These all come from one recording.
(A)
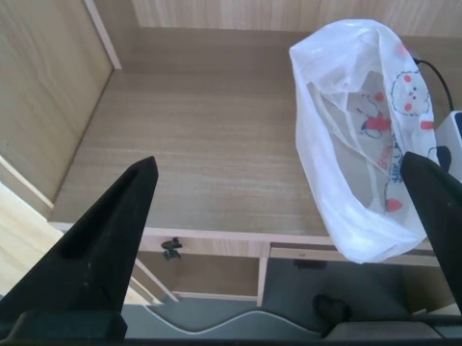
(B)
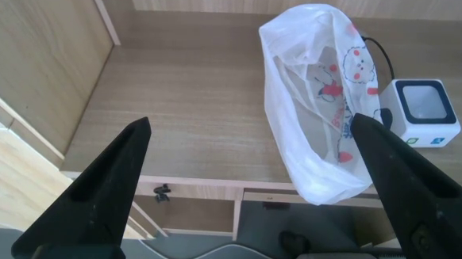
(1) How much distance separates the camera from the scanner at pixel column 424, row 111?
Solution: Depth: 45.2 centimetres.
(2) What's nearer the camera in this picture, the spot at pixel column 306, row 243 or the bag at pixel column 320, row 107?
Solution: The bag at pixel column 320, row 107 is nearer.
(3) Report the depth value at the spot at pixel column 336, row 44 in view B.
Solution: Approximately 50.6 centimetres.
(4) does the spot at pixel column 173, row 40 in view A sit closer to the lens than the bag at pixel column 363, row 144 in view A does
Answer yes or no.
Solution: No.
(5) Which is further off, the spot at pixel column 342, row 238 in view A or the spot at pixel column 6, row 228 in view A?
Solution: The spot at pixel column 6, row 228 in view A is the more distant one.
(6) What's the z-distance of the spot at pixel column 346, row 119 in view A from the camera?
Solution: Its depth is about 53.4 centimetres.
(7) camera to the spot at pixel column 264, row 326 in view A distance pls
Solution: Estimated at 99.1 centimetres.
